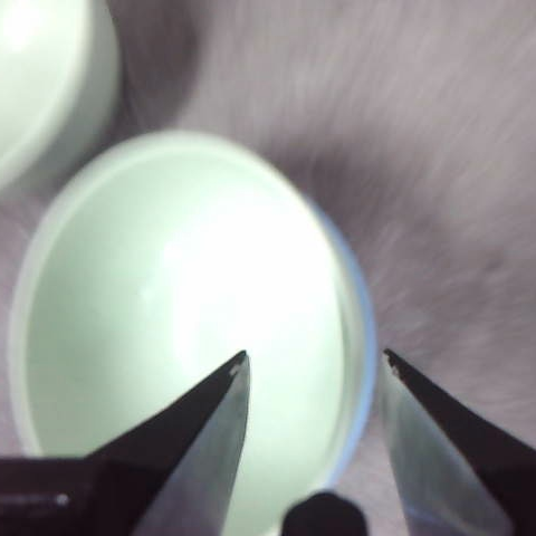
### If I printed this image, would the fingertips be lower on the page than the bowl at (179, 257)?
Yes.

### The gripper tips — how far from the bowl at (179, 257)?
Approx. 4.4 inches.

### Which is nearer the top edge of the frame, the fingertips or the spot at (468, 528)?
The fingertips.

